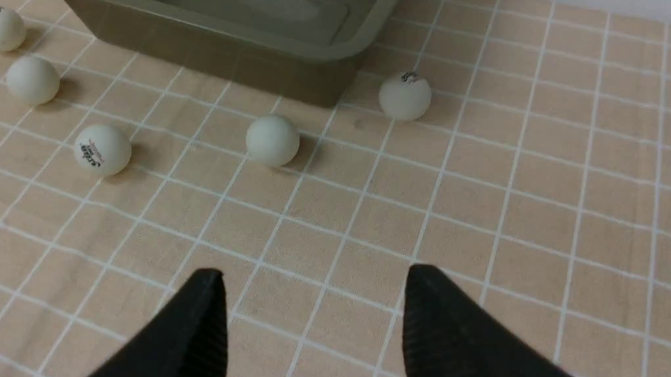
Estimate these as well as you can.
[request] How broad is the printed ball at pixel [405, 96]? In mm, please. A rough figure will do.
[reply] 39 mm
